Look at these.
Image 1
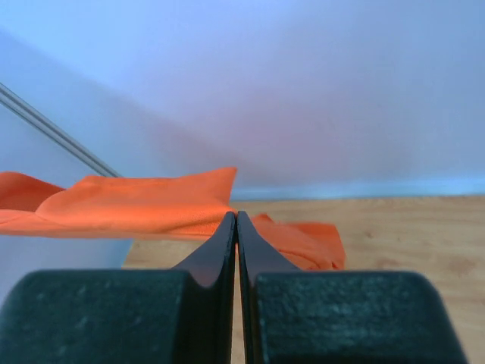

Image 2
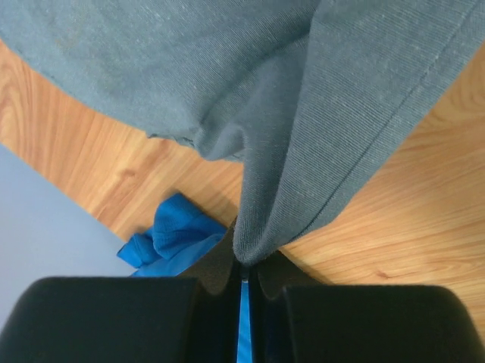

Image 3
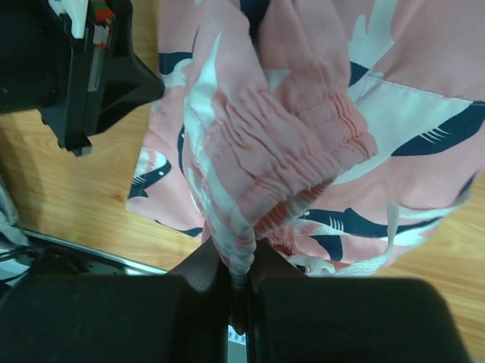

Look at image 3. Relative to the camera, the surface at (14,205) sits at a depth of 16.4 inches.
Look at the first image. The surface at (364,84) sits 17.8 inches from the camera.
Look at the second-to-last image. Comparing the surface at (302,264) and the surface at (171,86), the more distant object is the surface at (302,264).
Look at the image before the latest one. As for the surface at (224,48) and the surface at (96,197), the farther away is the surface at (96,197).
